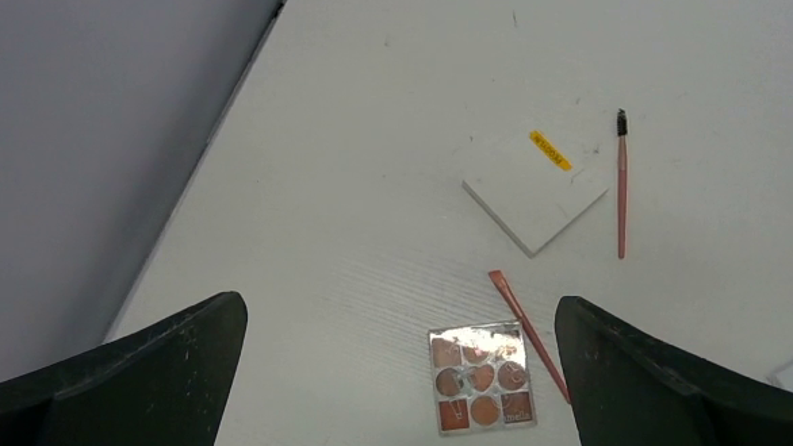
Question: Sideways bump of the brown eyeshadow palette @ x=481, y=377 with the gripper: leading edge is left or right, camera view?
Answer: right

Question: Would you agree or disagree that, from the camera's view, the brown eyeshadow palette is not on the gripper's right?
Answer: disagree

